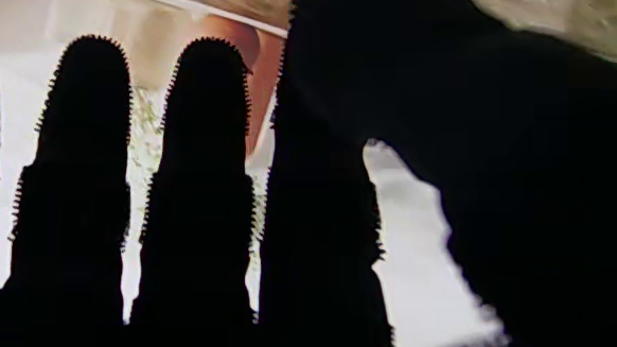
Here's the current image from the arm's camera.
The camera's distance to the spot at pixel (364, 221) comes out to 4 inches.
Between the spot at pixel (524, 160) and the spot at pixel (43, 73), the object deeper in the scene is the spot at pixel (43, 73).
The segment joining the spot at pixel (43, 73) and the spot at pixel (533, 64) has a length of 25 inches.
